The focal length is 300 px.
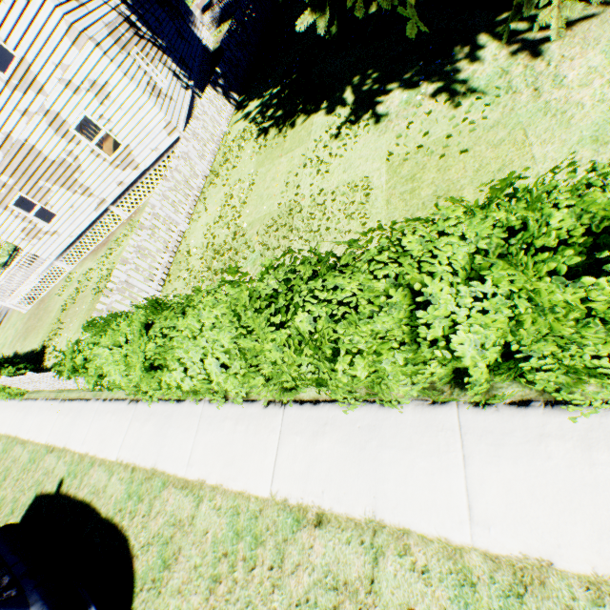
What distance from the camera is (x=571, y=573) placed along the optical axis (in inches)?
85.5

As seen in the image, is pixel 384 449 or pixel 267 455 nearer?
pixel 384 449

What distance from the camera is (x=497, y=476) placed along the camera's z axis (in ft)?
8.68

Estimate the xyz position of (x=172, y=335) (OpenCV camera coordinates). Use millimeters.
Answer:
(-1618, 368, 3738)

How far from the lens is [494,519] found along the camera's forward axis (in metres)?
2.53

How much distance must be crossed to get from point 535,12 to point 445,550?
311 inches

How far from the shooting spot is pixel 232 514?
13.0 feet

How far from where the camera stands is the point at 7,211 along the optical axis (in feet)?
44.4

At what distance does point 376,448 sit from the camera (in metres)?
3.31

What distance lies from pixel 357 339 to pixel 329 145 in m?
6.21

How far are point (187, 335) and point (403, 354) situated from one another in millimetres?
2362

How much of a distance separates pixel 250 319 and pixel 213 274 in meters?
4.83

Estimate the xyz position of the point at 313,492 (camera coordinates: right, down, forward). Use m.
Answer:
(0.09, 2.14, 3.49)

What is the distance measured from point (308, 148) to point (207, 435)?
665 centimetres

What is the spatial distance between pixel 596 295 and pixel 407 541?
262cm

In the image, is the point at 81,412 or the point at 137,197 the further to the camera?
the point at 137,197

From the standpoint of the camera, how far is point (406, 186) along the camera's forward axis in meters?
5.00

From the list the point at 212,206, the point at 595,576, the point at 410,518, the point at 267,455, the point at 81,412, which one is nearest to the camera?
the point at 595,576

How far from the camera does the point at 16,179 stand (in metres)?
12.6

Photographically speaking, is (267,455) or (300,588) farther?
(267,455)

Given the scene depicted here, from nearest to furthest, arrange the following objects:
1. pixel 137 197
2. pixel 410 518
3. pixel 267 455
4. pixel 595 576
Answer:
pixel 595 576 < pixel 410 518 < pixel 267 455 < pixel 137 197

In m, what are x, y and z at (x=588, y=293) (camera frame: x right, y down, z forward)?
(1.36, -0.06, 1.46)

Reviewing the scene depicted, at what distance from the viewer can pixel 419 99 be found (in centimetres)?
584
